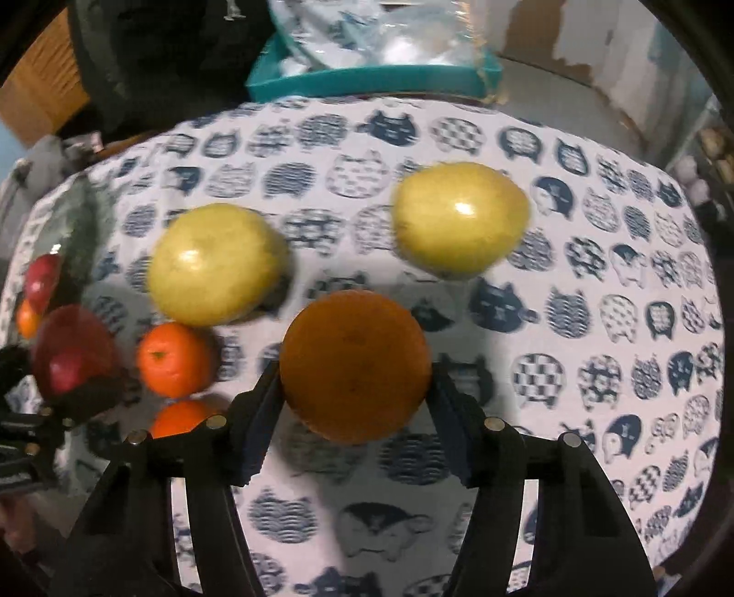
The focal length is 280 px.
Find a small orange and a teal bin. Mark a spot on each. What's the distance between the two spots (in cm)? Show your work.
Small orange: at (355, 355), depth: about 8.9 cm
Teal bin: at (266, 86), depth: about 28.7 cm
Difference in the image plane: about 32.2 cm
Depth difference = 28.7 - 8.9 = 19.8 cm
Straight-line distance = sqrt(difference in the image plane^2 + depth difference^2) = sqrt(32.2^2 + 19.8^2) = 37.8 cm
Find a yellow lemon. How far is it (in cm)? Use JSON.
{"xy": [459, 216], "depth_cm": 11.9}
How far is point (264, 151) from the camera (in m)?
0.201
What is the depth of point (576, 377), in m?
0.132
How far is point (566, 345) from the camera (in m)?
0.140
